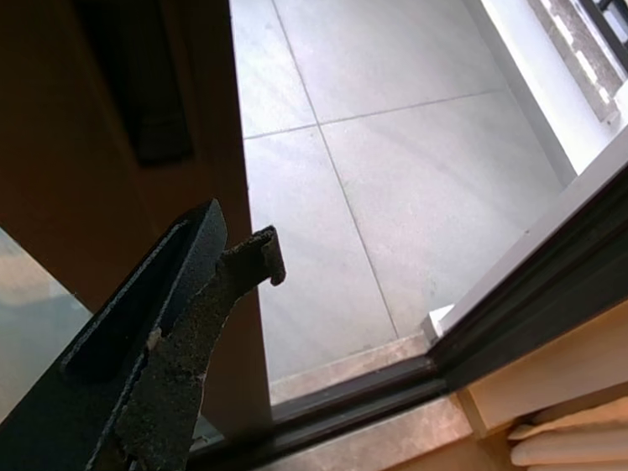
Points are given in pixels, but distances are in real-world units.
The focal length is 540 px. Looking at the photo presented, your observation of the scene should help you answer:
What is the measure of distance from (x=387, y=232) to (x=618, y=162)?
2.825 feet

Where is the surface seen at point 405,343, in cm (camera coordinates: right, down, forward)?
(21.8, 25.6, 125.8)

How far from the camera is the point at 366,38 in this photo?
1614 mm

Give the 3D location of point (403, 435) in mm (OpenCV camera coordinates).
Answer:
(191, 424, 1135)

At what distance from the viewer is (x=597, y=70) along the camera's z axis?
124.7cm

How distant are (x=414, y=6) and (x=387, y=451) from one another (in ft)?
4.371

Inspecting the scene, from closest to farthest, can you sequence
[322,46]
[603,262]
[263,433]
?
[603,262] → [263,433] → [322,46]

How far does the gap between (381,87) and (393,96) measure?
1.69 inches

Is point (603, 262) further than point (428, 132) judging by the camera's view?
No

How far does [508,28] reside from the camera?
5.036ft

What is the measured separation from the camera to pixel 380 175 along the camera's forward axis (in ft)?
4.705

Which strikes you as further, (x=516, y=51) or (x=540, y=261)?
(x=516, y=51)

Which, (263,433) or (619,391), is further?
(263,433)

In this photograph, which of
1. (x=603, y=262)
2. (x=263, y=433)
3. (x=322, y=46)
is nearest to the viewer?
(x=603, y=262)

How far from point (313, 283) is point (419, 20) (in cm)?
94.4

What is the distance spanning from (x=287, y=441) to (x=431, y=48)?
3.939ft

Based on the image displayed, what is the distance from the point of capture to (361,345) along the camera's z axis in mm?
1250

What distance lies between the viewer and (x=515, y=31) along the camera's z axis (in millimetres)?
1507

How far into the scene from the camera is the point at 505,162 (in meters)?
1.495

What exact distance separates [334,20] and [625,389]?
1.322 meters

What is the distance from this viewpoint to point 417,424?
3.754ft

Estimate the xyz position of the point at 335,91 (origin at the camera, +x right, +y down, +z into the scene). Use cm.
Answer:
(6.3, -40.8, 152.5)

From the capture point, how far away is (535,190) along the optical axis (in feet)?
4.817
